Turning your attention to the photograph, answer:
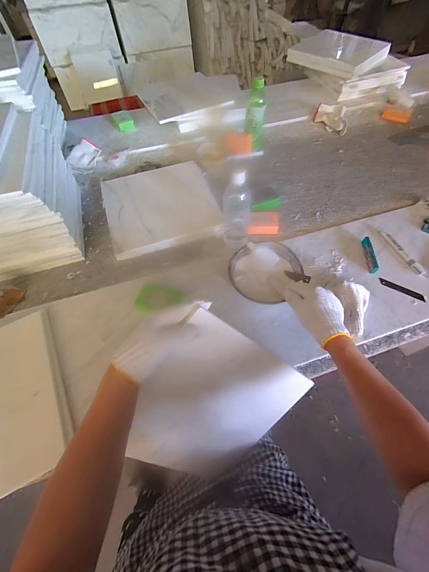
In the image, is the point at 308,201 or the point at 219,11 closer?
the point at 308,201

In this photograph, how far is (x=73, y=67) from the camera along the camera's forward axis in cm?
198.4

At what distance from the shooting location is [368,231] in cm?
65.1

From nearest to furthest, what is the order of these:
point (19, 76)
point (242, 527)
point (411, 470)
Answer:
point (242, 527) → point (411, 470) → point (19, 76)

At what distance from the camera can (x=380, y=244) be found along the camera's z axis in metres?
0.630

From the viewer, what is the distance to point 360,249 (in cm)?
61.9

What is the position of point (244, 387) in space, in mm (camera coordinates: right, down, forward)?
(56, 190, 454)

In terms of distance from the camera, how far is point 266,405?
1.574 feet

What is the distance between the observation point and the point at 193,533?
0.255m

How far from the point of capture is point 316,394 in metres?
1.196

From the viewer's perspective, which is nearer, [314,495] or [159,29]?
[314,495]

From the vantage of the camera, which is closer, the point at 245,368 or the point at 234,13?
the point at 245,368

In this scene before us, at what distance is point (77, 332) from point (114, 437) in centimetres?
29.6

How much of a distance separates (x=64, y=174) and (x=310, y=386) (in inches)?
31.54

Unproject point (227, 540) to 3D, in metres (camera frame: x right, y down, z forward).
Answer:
(0.013, 0.245, 0.234)

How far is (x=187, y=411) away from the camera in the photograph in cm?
43.7

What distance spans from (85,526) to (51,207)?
1.756 ft

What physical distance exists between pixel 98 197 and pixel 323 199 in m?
0.685

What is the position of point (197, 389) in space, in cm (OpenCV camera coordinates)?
(-2.9, 17.7, 41.5)

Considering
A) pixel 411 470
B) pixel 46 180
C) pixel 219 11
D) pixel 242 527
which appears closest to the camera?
pixel 242 527

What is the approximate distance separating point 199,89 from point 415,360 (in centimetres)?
159.5

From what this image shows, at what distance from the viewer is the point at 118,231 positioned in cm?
65.0

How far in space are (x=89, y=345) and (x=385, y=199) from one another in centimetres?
89.1
